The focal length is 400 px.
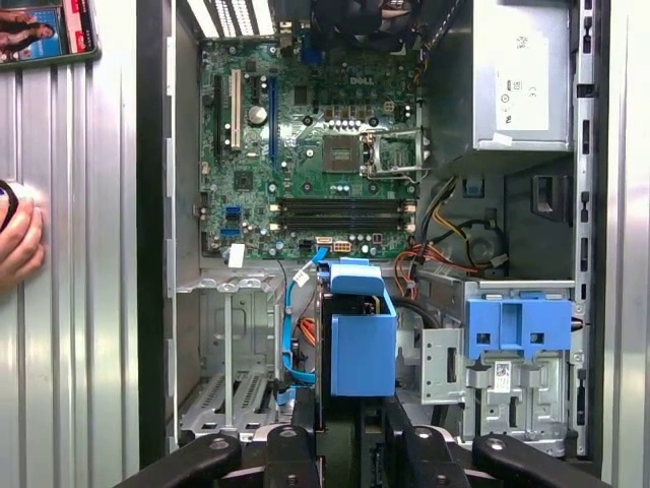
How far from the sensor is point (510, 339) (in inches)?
12.37

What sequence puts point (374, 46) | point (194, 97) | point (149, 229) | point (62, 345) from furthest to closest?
point (62, 345) > point (194, 97) > point (374, 46) > point (149, 229)

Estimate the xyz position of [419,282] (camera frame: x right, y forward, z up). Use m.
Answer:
(0.104, 0.442, -0.036)

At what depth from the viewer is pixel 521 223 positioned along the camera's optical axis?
0.427 metres

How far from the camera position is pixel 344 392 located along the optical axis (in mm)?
124

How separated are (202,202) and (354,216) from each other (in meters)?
0.172

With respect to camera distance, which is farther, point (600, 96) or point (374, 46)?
point (374, 46)

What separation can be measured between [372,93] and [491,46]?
15.3 centimetres

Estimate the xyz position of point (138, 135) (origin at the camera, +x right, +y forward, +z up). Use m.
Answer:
(-0.138, 0.295, 0.084)

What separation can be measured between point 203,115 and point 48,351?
33.0 centimetres

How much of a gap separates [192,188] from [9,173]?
23.2 centimetres

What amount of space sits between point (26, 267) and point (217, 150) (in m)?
0.252

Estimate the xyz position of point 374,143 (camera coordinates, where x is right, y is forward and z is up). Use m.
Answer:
(0.055, 0.451, 0.118)

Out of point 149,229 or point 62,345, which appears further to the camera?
point 62,345

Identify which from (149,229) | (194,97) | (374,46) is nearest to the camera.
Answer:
(149,229)

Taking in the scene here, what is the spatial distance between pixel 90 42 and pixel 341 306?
0.489m

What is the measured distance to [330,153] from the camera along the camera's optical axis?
452 mm

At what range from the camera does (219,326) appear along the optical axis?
46.9 cm

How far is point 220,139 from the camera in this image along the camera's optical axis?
1.468ft

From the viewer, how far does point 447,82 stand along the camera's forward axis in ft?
1.240

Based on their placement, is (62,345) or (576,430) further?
(62,345)

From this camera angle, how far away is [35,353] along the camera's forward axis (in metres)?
0.466

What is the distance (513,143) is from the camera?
31.9cm
